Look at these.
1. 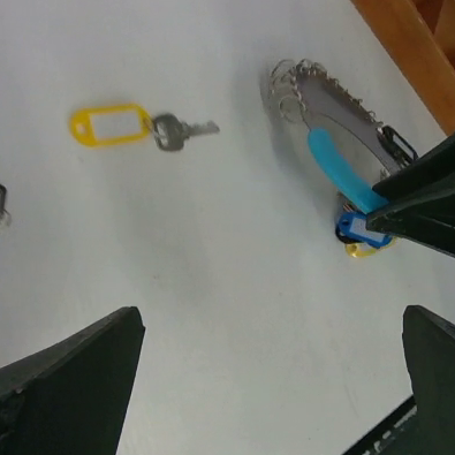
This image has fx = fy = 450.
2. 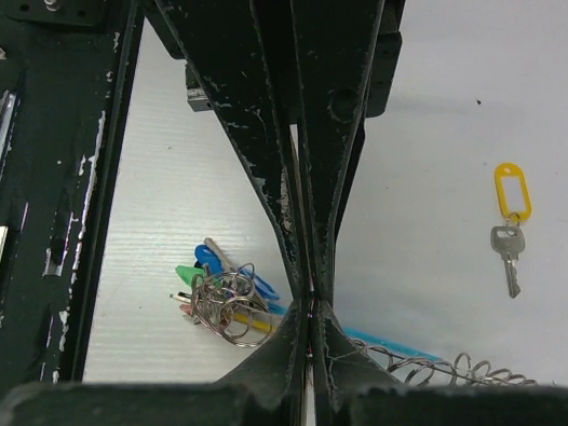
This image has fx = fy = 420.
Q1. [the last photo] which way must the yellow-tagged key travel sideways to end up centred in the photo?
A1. left

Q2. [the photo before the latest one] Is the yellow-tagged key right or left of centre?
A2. left

